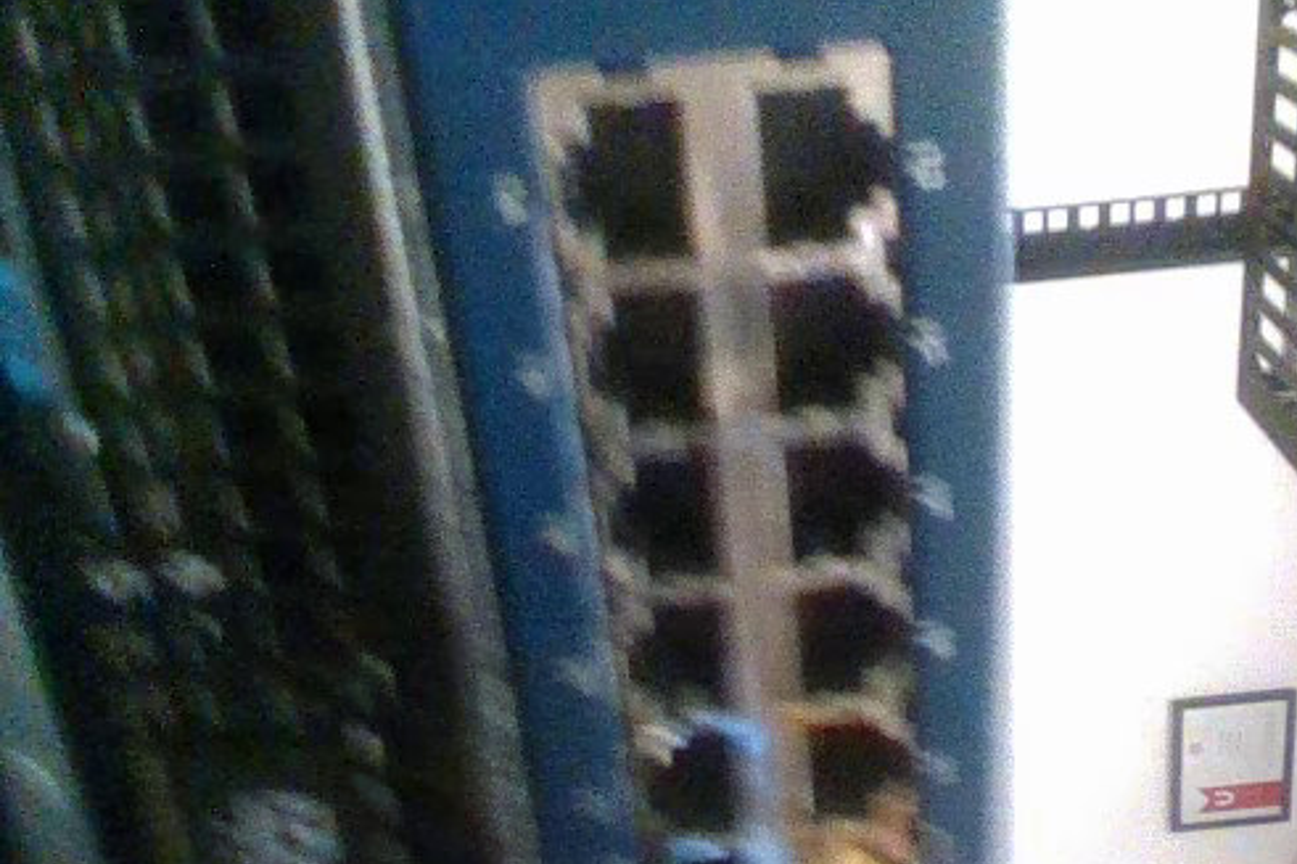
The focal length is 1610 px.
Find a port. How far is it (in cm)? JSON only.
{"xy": [825, 154], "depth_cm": 12.5}
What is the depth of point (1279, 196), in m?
0.576
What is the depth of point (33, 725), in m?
0.123
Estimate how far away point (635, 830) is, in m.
0.152
